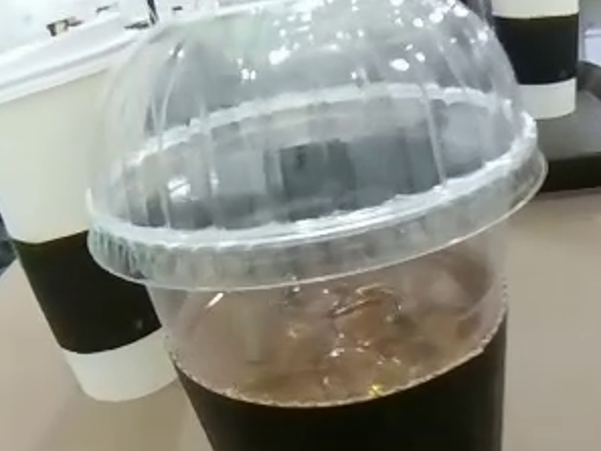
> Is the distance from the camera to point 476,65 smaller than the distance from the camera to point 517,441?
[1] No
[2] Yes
2
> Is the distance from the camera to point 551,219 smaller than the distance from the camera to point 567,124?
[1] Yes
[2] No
1
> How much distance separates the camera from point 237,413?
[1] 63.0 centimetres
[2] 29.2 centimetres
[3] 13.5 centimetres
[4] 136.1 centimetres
3
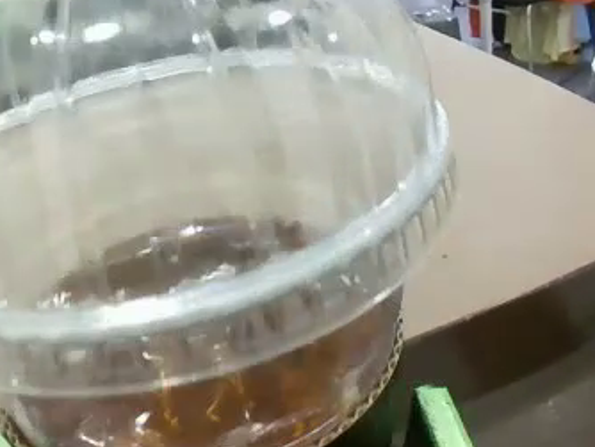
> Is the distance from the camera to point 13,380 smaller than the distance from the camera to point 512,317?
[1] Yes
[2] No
1
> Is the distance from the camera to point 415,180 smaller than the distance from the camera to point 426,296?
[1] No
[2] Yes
2
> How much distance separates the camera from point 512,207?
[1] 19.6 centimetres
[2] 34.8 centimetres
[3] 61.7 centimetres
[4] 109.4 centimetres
2
